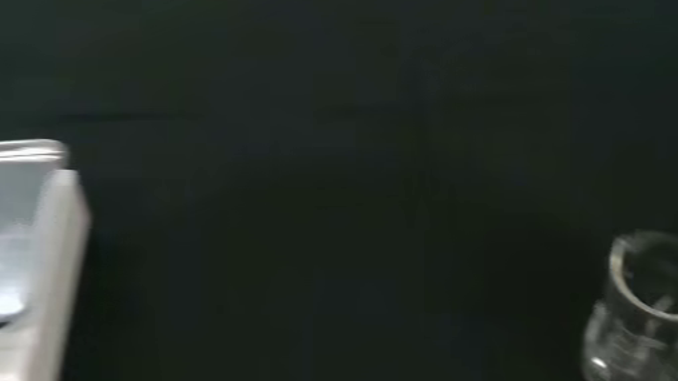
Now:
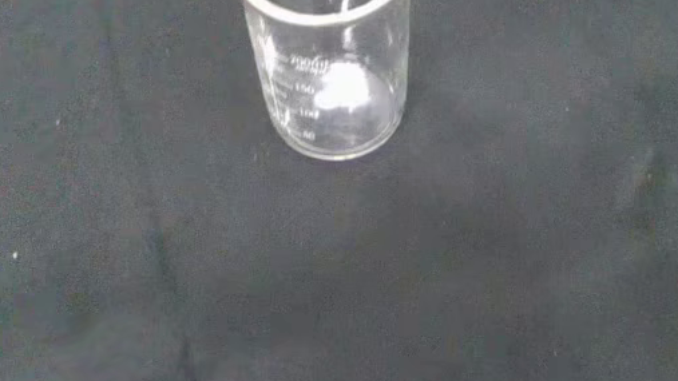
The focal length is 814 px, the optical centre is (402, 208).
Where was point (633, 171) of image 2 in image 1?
out of view
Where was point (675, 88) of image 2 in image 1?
out of view
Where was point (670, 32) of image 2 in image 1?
out of view
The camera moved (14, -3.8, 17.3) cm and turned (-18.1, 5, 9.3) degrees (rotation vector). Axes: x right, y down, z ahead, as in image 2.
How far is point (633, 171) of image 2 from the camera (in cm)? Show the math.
Match in image 1: out of view, so can't triangulate
Depth ≈ 37.6 cm
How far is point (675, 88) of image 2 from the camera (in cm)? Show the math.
Match in image 1: out of view, so can't triangulate
Depth ≈ 39.8 cm
